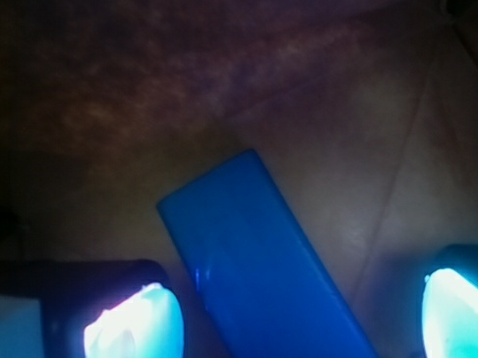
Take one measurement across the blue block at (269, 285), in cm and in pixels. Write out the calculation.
Real span ≈ 2.9 cm
Edges: (213, 319), (317, 257)
Apparent span = √((317 - 213)² + (319 - 257)²) = 121 px
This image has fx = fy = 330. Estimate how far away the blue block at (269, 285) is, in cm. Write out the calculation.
Depth = focal length × real span / apparent span = 330 × 2.9 / 121 = 7.9 cm
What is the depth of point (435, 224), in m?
0.09
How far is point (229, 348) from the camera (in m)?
0.08
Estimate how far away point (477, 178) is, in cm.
9.1
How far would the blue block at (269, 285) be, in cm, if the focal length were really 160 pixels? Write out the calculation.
Depth = focal length × real span / apparent span = 160 × 2.9 / 121 = 3.8 cm
